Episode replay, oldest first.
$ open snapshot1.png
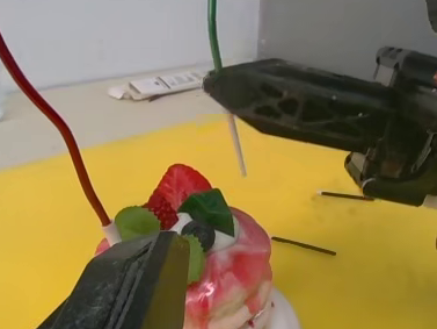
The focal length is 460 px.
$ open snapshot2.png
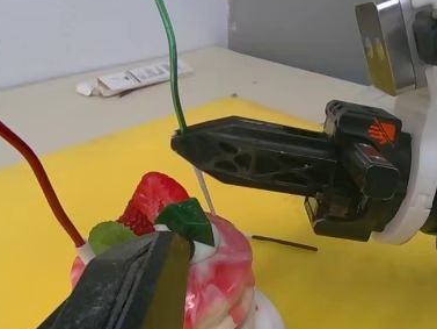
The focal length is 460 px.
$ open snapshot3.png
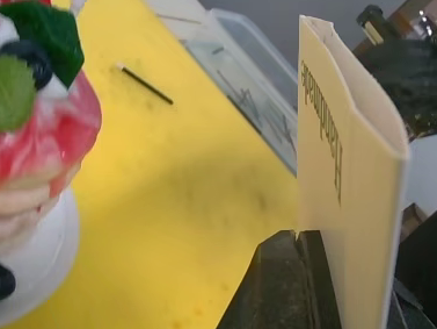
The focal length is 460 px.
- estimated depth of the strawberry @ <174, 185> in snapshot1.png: 23.2 cm
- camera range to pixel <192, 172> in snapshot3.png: 29.5 cm
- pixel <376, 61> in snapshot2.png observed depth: 19.1 cm
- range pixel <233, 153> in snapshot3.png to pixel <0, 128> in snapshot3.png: 24.8 cm
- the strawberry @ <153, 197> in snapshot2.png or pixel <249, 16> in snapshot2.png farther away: Pixel <249, 16> in snapshot2.png
